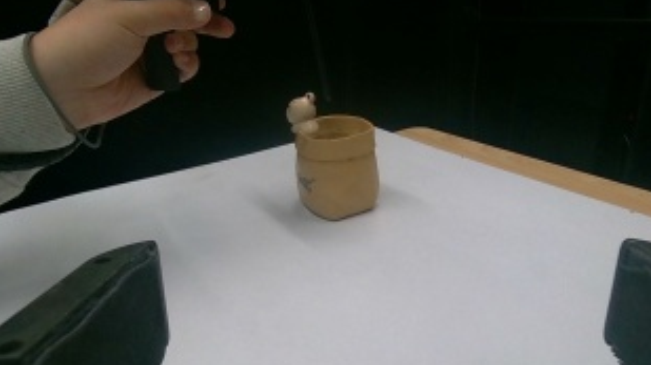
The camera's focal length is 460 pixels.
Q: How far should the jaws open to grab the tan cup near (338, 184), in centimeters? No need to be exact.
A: Around 7 cm across.
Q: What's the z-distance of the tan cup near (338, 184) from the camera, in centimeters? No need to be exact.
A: I'd say 40 cm.
